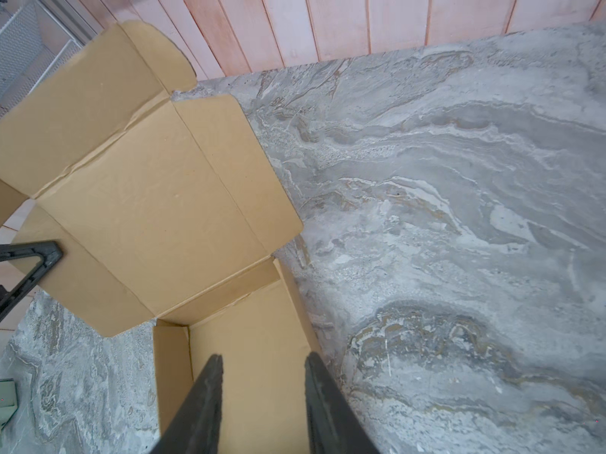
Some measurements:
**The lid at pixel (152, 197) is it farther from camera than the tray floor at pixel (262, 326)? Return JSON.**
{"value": false}

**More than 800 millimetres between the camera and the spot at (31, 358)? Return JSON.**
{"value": false}

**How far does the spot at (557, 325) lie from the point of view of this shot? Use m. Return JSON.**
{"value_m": 0.216}

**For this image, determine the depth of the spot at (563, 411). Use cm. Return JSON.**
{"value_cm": 19.8}

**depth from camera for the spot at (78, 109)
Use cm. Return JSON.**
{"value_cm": 15.1}

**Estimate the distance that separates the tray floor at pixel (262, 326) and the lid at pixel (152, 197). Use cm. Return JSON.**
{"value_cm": 16.6}

